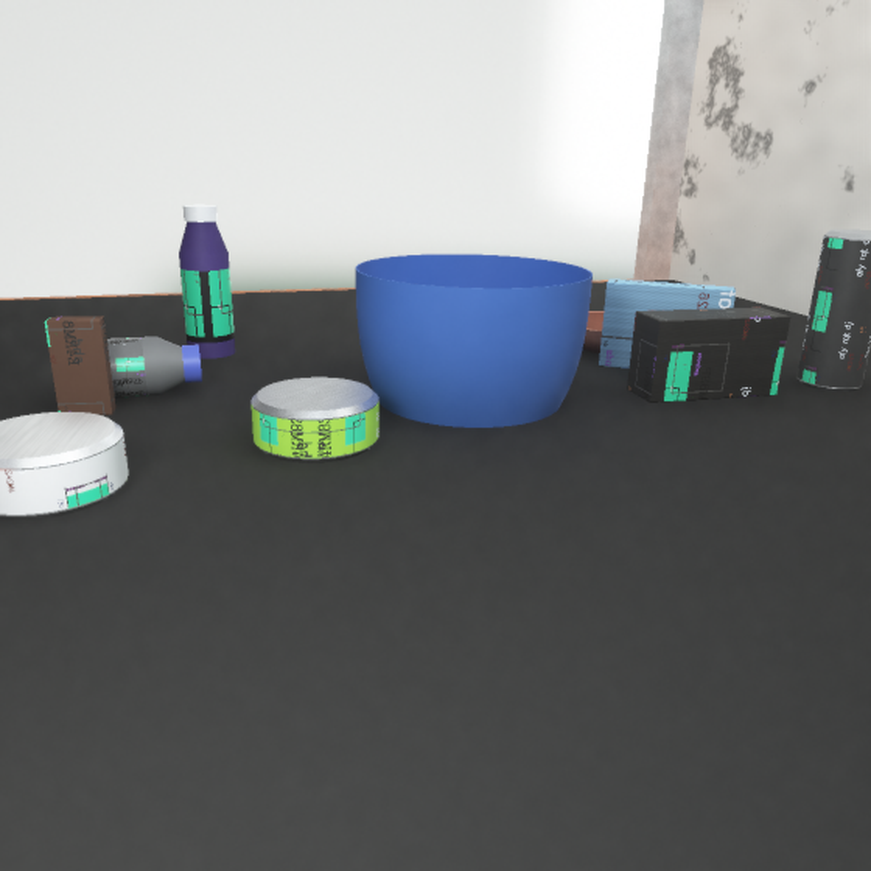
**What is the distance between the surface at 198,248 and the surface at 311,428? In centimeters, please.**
Around 30.6 centimeters

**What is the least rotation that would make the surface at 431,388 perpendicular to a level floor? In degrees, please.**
Around 13°

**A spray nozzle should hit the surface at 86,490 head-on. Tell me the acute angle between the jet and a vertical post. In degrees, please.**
Around 90°

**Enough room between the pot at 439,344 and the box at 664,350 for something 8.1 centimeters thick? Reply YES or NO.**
NO

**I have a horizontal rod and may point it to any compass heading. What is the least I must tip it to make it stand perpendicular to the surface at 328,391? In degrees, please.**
Around 90°

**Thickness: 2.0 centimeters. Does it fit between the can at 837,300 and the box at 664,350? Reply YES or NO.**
YES

